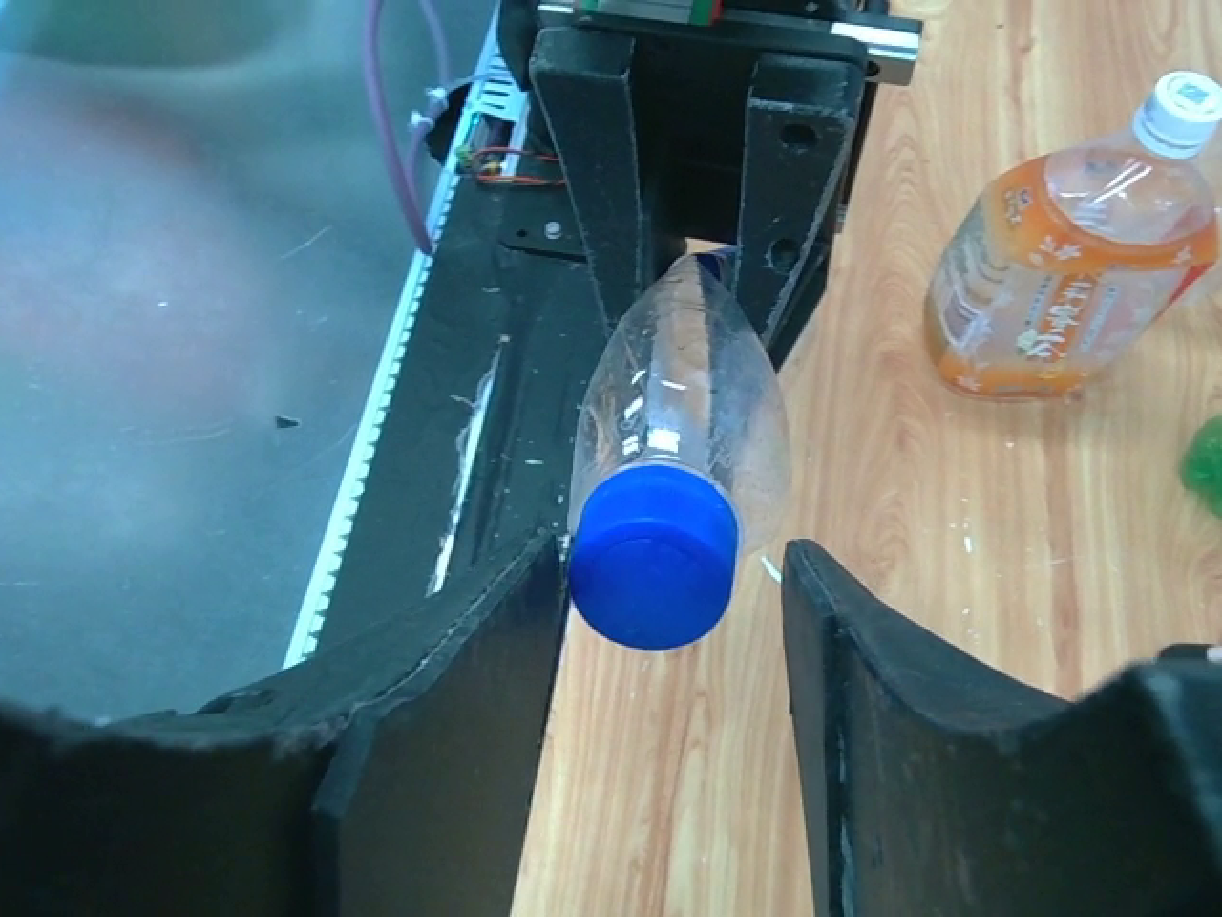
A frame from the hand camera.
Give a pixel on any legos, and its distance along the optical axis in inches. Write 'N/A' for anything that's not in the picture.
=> N/A
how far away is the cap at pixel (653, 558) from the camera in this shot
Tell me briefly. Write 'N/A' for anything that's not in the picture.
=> It's about 5.6 in away.
